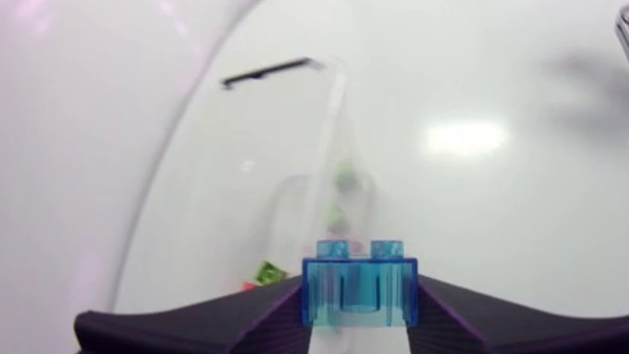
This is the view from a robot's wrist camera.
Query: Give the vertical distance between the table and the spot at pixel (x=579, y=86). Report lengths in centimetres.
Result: 0.0cm.
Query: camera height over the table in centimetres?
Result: 35.4cm.
